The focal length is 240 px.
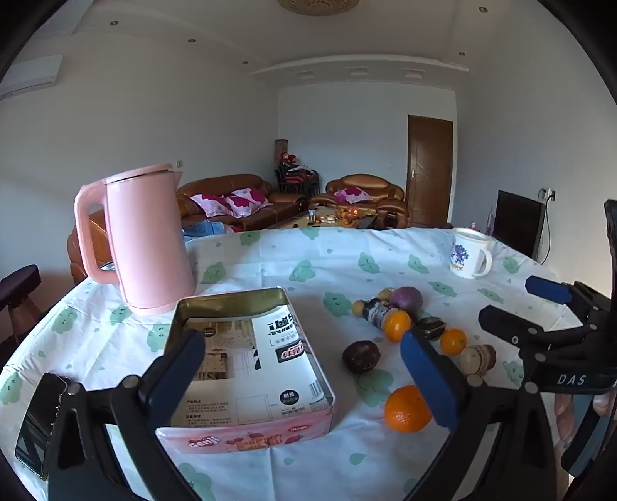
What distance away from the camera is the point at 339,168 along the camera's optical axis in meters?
4.182

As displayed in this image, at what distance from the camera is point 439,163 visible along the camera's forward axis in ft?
11.447

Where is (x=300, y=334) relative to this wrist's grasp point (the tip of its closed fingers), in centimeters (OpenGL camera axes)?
(-0.2, -4.3, -11.9)

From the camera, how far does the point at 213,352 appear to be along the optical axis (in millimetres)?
259

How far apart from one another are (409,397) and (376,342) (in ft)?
0.386

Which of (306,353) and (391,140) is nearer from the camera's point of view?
(306,353)

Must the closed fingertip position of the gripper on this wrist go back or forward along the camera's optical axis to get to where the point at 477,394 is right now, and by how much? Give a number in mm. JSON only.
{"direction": "back", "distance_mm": 76}

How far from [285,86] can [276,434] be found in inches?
209.63

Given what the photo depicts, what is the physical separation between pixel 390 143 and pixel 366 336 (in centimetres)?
436.3

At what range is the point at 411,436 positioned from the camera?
0.499 feet

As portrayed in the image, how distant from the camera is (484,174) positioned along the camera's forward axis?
7.520 ft

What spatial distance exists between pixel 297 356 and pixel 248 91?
440.9 cm

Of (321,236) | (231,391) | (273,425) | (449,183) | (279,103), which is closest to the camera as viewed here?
(273,425)

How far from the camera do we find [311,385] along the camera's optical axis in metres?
0.218

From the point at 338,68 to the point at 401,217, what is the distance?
2.783m

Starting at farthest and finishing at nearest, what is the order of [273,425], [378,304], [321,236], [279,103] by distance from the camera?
[279,103] → [321,236] → [378,304] → [273,425]

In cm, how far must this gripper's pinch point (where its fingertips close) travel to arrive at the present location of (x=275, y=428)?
8.8

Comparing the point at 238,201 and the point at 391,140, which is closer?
the point at 238,201

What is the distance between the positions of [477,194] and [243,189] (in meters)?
3.399

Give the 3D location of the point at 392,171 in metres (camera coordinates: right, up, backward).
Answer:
(1.660, 1.680, -3.850)

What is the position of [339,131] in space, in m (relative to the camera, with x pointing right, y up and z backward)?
(0.712, 2.488, -3.921)

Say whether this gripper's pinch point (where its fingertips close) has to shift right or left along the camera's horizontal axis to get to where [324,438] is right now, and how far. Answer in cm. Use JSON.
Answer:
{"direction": "right", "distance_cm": 2.0}

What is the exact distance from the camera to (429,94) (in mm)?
3041

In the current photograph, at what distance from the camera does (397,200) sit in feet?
11.393

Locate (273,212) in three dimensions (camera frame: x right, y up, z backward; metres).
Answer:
(-0.346, 0.634, -2.867)

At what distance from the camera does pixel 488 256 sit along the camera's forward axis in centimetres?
37.8

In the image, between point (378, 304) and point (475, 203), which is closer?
point (378, 304)
